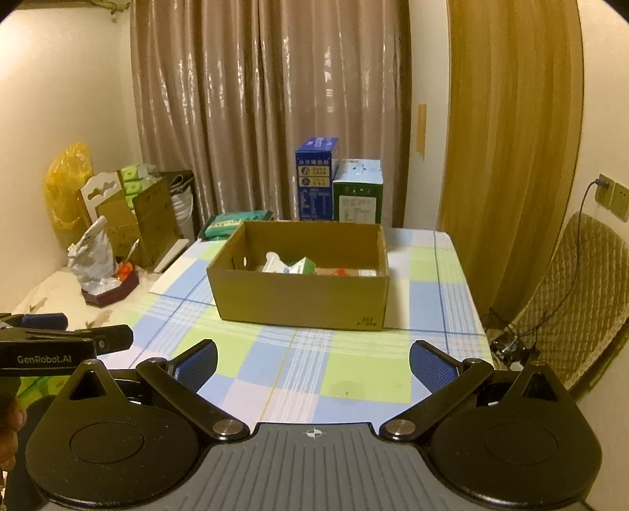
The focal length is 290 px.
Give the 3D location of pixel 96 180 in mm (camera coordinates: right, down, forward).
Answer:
(-1221, -513, 1281)

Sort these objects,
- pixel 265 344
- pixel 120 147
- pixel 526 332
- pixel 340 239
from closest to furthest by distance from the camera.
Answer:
pixel 265 344 → pixel 340 239 → pixel 526 332 → pixel 120 147

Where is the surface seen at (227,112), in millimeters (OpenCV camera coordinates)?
(-511, -958, 1545)

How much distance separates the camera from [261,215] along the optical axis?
3.008ft

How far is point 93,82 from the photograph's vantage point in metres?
1.25

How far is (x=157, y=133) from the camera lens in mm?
1718

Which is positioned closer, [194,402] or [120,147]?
[194,402]

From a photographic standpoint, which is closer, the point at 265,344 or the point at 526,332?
the point at 265,344

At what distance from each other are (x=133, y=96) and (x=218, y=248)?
1678 millimetres

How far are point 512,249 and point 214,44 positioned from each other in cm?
186.8

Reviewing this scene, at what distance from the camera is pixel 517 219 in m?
0.80

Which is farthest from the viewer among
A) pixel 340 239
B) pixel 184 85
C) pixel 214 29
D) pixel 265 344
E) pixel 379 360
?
pixel 184 85

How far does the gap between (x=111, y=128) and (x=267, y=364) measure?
6.761 feet

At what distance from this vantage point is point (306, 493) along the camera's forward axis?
0.04 metres

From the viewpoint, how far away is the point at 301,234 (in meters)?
0.69

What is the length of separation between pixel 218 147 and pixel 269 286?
147.8cm

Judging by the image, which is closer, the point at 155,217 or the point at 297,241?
the point at 297,241

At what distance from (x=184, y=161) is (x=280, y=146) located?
27.66 inches

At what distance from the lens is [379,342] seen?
1.727 ft

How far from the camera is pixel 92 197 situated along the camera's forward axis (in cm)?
125.6

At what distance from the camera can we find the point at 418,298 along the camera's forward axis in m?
0.62

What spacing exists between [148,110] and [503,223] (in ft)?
7.22

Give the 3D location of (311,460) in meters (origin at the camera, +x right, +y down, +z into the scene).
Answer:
(0.000, 0.036, 0.048)
